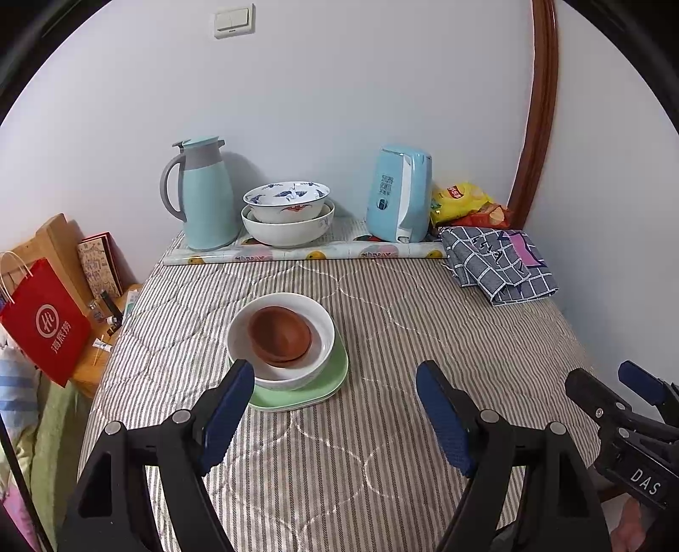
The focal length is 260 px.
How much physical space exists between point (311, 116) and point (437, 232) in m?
0.396

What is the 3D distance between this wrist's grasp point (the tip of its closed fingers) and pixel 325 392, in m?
0.159

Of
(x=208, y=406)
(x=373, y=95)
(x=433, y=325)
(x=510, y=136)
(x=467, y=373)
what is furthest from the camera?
(x=510, y=136)

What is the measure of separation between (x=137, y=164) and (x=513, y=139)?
103.2 centimetres

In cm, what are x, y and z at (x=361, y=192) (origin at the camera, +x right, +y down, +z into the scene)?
(6.6, -26.0, 61.7)

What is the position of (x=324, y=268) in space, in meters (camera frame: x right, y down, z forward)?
(-0.019, -0.051, 0.487)

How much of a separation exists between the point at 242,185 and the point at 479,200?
1.892 feet

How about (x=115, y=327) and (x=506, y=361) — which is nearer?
(x=506, y=361)

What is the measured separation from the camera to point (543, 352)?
1.155 ft

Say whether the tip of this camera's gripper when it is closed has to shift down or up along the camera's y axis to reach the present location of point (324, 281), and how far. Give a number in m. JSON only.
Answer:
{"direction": "up", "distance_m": 0.060}

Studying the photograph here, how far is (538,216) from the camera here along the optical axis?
574 millimetres

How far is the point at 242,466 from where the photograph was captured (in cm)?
23.0

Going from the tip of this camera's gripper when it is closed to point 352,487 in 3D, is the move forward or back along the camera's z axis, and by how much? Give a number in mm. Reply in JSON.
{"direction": "forward", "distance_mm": 92}

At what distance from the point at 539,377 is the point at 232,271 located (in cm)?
57.9

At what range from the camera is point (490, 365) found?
1.107 feet

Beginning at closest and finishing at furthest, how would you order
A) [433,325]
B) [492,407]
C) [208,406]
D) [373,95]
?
[208,406], [492,407], [433,325], [373,95]

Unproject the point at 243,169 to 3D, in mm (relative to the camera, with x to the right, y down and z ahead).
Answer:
(-216, -299, 541)

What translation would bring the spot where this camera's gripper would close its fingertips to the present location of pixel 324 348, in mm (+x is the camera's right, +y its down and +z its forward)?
(-12, 25, 160)

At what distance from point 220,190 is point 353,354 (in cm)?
40.6

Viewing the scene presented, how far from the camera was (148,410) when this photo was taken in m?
0.258

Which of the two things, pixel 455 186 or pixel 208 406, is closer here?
pixel 208 406

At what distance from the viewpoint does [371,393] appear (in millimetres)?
308

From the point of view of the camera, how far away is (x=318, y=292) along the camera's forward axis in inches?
17.32

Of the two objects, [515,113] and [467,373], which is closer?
[467,373]

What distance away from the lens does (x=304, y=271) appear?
479 mm

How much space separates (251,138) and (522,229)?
820mm

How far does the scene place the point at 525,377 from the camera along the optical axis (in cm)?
31.7
